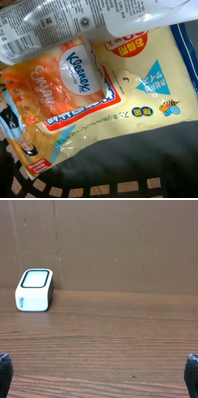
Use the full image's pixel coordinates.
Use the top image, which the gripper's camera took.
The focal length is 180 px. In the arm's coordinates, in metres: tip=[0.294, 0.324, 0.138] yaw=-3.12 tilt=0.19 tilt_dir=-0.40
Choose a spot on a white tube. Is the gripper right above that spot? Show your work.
White tube: pixel (155, 13)
Where the gripper would land: (98, 103)
Error right in the image ~ 0.041 m
Error up in the image ~ 0.078 m
Image right, in the arm's axes = (cos(yaw), sin(yaw)) = (cos(-3.12), sin(-3.12)) = (-1.000, -0.022)
Image up, in the arm's axes = (-sin(yaw), cos(yaw)) = (0.022, -1.000)
Move = error right * image right + error up * image up = 0.041 * (-1.000, -0.022) + 0.078 * (0.022, -1.000) = (-0.039, -0.079) m
Goal = tip + move = (0.294, 0.324) + (-0.039, -0.079) = (0.255, 0.245) m
Length of the move = sqrt((-0.039)**2 + (-0.079)**2) = 0.088 m
Lined up (within 0.02 m)? 0.088 >= 0.02, so no
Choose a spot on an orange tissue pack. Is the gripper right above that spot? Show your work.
Orange tissue pack: pixel (61, 82)
Where the gripper would land: (98, 103)
Error right in the image ~ -0.026 m
Error up in the image ~ 0.029 m
Image right, in the arm's axes = (cos(yaw), sin(yaw)) = (cos(-3.12), sin(-3.12)) = (-1.000, -0.022)
Image up, in the arm's axes = (-sin(yaw), cos(yaw)) = (0.022, -1.000)
Move = error right * image right + error up * image up = -0.026 * (-1.000, -0.022) + 0.029 * (0.022, -1.000) = (0.027, -0.028) m
Goal = tip + move = (0.294, 0.324) + (0.027, -0.028) = (0.321, 0.296) m
Length of the move = sqrt(0.027**2 + (-0.028)**2) = 0.039 m
Lined up (within 0.02 m)? 0.039 >= 0.02, so no
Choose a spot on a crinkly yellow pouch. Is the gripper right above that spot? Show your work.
Crinkly yellow pouch: pixel (155, 94)
Where the gripper would land: (98, 103)
Error right in the image ~ 0.050 m
Error up in the image ~ 0.012 m
Image right, in the arm's axes = (cos(yaw), sin(yaw)) = (cos(-3.12), sin(-3.12)) = (-1.000, -0.022)
Image up, in the arm's axes = (-sin(yaw), cos(yaw)) = (0.022, -1.000)
Move = error right * image right + error up * image up = 0.050 * (-1.000, -0.022) + 0.012 * (0.022, -1.000) = (-0.050, -0.013) m
Goal = tip + move = (0.294, 0.324) + (-0.050, -0.013) = (0.244, 0.311) m
Length of the move = sqrt((-0.050)**2 + (-0.013)**2) = 0.052 m
Lined up (within 0.02 m)? 0.052 >= 0.02, so no
